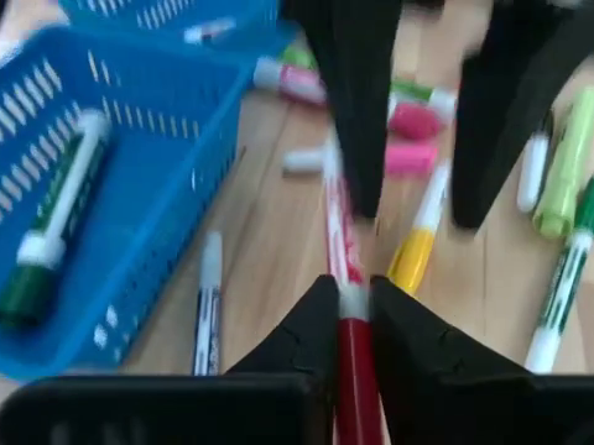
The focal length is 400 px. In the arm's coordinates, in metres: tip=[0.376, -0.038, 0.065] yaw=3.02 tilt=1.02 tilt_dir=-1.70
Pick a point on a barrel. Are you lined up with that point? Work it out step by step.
Barrel: at (344, 247)
Where the gripper would land, going straight down: (342, 378)
Error right in the picture ≈ -0.003 m
Error up in the picture ≈ 0.012 m
Picture right, in the arm's axes = (cos(yaw), sin(yaw)) = (cos(3.02), sin(3.02)) = (-0.993, 0.121)
Picture up, in the arm's axes = (-sin(yaw), cos(yaw)) = (-0.121, -0.993)
Move = error right × picture right + error up × picture up = -0.003 × (-0.993, 0.121) + 0.012 × (-0.121, -0.993) = (0.002, -0.012) m
New position = tip + move = (0.376, -0.038) + (0.002, -0.012) = (0.378, -0.050) m
Distance to move = √(0.002² + (-0.012)²) = 0.012 m
Lined up (within 0.02 m)? 0.012 < 0.02, so yes
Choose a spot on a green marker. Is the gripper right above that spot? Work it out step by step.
Green marker: at (50, 223)
Where the gripper would land, going straight down: (342, 378)
Error right in the picture ≈ -0.131 m
Error up in the picture ≈ 0.059 m
Picture right, in the arm's axes = (cos(yaw), sin(yaw)) = (cos(3.02), sin(3.02)) = (-0.993, 0.121)
Picture up, in the arm's axes = (-sin(yaw), cos(yaw)) = (-0.121, -0.993)
Move = error right × picture right + error up × picture up = -0.131 × (-0.993, 0.121) + 0.059 × (-0.121, -0.993) = (0.123, -0.074) m
New position = tip + move = (0.376, -0.038) + (0.123, -0.074) = (0.499, -0.112) m
Distance to move = √(0.123² + (-0.074)²) = 0.144 m
Lined up (within 0.02 m)? 0.144 ≥ 0.02, so no
